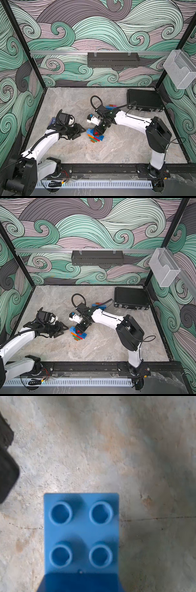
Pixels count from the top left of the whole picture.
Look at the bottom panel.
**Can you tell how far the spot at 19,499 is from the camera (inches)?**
Estimated at 7.6 in.

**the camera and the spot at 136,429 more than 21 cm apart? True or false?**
false

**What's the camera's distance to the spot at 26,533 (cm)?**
About 18.8 cm from the camera.

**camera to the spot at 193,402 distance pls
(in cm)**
Approximately 15.5 cm.

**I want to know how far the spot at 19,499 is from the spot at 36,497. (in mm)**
Around 20 mm, point to point.

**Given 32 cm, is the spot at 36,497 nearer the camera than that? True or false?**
true

